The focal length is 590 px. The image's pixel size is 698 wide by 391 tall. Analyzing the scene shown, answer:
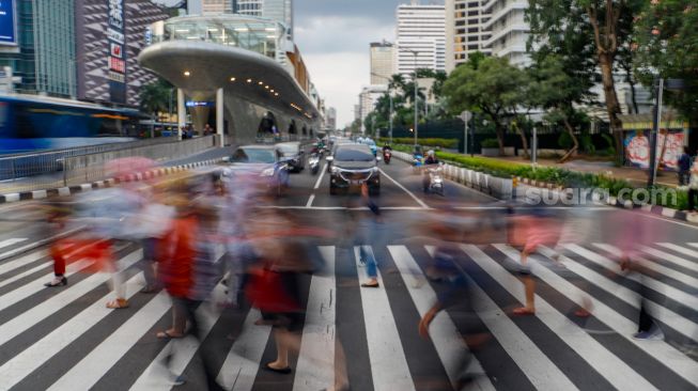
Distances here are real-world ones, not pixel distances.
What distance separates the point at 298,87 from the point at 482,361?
68.2m

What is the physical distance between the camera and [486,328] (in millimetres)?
6191

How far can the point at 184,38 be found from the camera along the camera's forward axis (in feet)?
162

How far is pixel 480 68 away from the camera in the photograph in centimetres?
4638

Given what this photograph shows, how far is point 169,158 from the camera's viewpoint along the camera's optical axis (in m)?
37.1

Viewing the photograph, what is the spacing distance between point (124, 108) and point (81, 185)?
703 inches

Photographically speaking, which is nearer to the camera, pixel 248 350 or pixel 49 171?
pixel 248 350

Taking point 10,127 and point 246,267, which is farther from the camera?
point 10,127

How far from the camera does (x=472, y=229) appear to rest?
491 centimetres

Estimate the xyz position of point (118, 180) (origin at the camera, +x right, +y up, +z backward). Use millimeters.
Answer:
(-2701, 181, -6934)

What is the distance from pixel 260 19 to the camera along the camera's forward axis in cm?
6053

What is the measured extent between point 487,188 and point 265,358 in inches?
667

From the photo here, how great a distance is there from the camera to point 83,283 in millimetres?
8109

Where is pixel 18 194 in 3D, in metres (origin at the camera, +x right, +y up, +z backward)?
(-10.26, 0.02, -18.41)

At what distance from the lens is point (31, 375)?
4.97 meters

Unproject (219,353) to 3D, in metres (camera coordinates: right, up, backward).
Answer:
(-1.20, -1.46, -5.50)

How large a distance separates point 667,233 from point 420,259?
6.52 m

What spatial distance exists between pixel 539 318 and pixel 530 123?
149ft

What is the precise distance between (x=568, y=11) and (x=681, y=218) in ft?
76.2

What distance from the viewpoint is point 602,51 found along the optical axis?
33.5m

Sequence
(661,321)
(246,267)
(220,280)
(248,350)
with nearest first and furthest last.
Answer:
(246,267), (248,350), (661,321), (220,280)

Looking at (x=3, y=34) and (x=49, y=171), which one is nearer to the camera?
(x=49, y=171)

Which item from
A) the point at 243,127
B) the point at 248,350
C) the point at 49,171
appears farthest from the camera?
the point at 243,127
